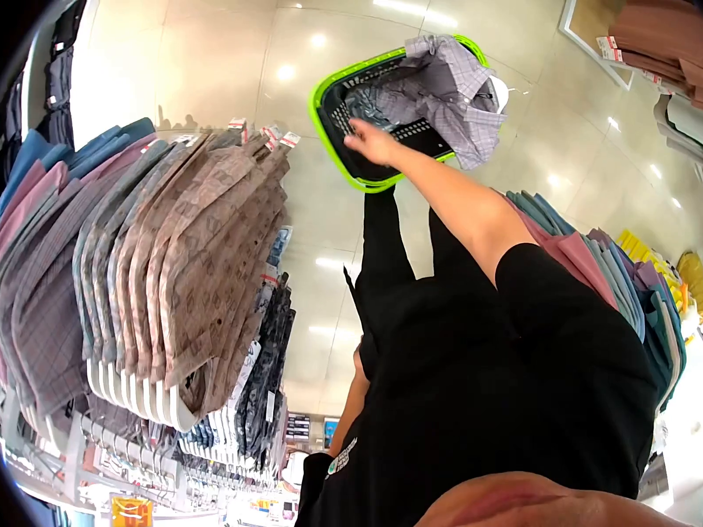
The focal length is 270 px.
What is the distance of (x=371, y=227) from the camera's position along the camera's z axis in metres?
0.904

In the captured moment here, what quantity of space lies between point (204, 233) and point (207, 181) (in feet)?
0.265

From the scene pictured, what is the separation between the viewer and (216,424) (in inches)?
23.29

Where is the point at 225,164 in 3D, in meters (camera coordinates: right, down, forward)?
(-0.189, -0.147, 0.352)

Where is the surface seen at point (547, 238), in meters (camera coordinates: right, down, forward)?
(0.511, -0.072, 0.573)

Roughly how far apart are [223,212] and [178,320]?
0.157 metres

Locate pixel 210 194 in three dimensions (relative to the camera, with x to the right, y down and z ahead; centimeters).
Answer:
(-18.6, -9.0, 31.2)

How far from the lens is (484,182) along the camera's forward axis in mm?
1214

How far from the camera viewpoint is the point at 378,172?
2.446ft

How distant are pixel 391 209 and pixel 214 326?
77.1 centimetres

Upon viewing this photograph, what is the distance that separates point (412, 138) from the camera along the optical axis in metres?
0.912

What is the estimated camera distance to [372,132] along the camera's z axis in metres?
0.523

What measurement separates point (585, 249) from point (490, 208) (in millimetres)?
382

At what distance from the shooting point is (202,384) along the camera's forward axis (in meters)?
0.394

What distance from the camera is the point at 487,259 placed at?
33.2 centimetres

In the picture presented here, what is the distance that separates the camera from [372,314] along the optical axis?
2.084 ft
